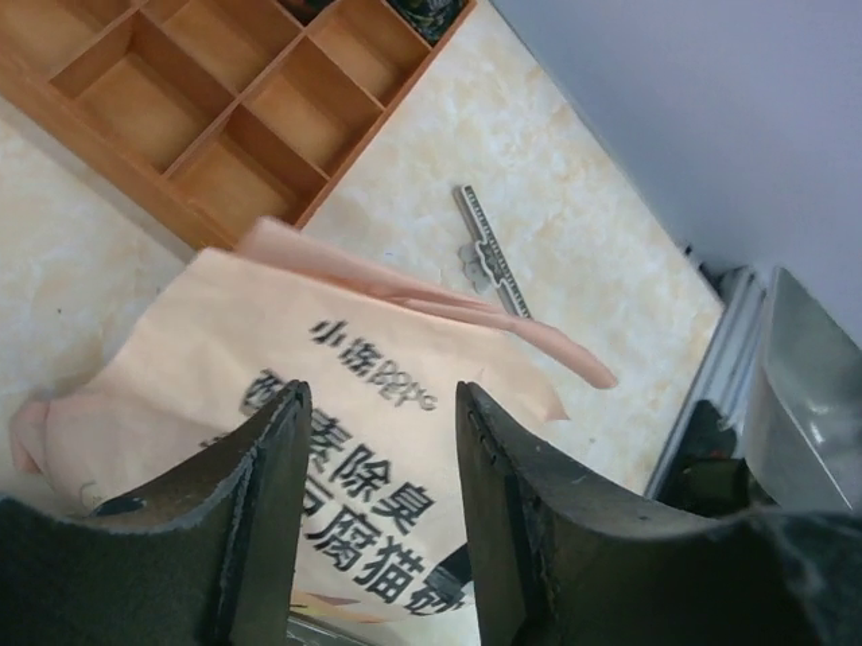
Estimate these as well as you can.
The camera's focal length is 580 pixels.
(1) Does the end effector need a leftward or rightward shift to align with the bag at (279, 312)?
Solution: Going by the photo, left.
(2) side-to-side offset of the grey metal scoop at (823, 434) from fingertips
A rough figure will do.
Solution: 204 millimetres to the right to line up with the grey metal scoop at (823, 434).
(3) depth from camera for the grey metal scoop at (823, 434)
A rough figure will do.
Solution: Roughly 266 millimetres from the viewpoint.
